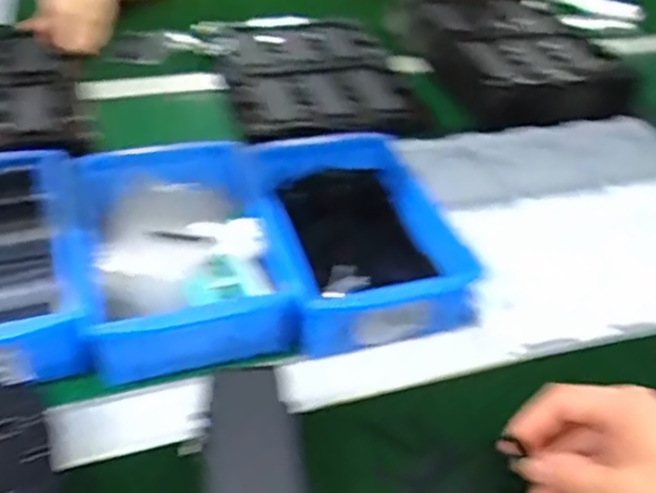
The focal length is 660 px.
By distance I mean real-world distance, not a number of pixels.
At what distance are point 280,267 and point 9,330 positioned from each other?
0.17 metres

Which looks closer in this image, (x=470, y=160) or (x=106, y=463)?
(x=106, y=463)

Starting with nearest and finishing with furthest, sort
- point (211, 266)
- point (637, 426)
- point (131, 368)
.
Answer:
1. point (637, 426)
2. point (131, 368)
3. point (211, 266)

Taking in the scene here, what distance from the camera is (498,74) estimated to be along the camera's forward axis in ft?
2.63

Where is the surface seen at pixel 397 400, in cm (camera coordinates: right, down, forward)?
(4.7, 10.3, 43.9)

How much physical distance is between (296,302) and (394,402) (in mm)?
94

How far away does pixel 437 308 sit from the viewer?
1.525 feet

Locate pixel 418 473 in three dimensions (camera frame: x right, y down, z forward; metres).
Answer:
(0.054, 0.135, 0.393)

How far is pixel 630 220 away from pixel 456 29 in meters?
0.37

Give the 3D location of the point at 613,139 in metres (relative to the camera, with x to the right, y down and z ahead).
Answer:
(0.317, -0.119, 0.730)

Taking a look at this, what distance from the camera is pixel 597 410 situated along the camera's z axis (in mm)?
350

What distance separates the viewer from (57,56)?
758mm

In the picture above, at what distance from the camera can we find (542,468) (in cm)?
36.5

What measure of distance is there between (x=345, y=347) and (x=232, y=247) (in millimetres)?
111

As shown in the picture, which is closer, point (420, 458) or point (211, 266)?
point (420, 458)

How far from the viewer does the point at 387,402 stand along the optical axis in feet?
1.44

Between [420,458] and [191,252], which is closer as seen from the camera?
[420,458]

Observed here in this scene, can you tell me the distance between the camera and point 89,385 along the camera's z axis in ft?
1.38

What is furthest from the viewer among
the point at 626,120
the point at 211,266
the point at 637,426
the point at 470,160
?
the point at 626,120

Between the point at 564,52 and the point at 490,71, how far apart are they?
137mm

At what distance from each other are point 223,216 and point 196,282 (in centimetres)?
6.3

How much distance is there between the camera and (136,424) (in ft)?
1.38

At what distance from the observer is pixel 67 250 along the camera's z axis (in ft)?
1.48
